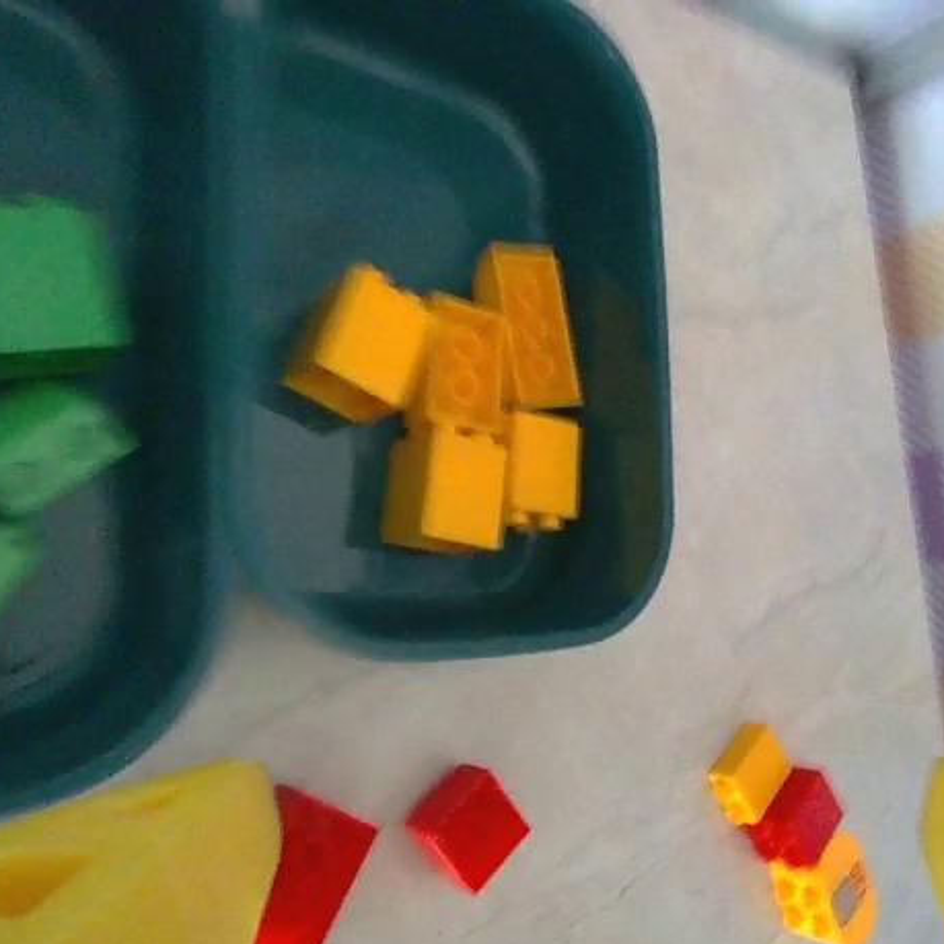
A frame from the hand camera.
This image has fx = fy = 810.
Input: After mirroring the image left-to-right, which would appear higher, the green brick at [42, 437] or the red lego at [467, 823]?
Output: the green brick
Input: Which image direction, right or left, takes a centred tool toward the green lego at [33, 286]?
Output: left
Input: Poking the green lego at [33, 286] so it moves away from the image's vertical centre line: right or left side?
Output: right
